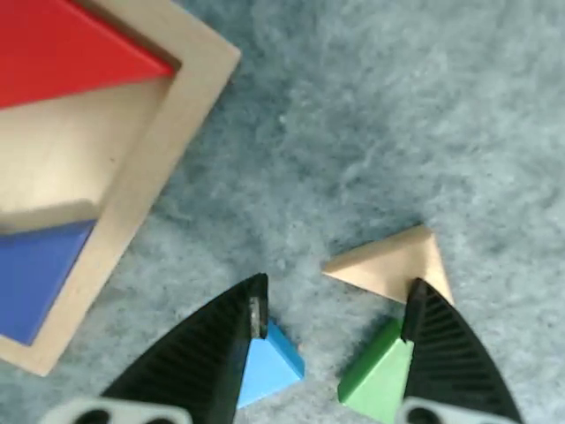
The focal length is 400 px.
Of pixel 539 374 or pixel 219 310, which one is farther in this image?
pixel 539 374

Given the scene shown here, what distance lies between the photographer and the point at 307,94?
0.347 ft

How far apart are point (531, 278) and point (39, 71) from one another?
151mm

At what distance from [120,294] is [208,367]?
0.058 metres

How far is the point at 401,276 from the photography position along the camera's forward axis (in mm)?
117

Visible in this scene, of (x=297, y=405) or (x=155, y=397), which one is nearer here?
(x=155, y=397)

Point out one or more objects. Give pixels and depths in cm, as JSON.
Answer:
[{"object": "loose light-blue wooden triangle", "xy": [265, 367], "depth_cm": 13.1}]

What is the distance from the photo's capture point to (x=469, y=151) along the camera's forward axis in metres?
0.112

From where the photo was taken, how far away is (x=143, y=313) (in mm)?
133

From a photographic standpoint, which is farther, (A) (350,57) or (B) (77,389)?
(B) (77,389)

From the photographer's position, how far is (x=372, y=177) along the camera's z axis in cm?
11.5

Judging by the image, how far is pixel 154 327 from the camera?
0.136 meters

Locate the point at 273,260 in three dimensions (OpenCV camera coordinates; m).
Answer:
(-0.006, 0.015, 0.125)

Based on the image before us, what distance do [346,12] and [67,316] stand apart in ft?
0.392

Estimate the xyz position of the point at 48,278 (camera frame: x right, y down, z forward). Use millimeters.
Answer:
(-73, 20, 118)

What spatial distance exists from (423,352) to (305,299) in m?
0.048

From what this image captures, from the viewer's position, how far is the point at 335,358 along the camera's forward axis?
0.460 ft

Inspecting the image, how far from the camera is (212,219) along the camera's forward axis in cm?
12.0
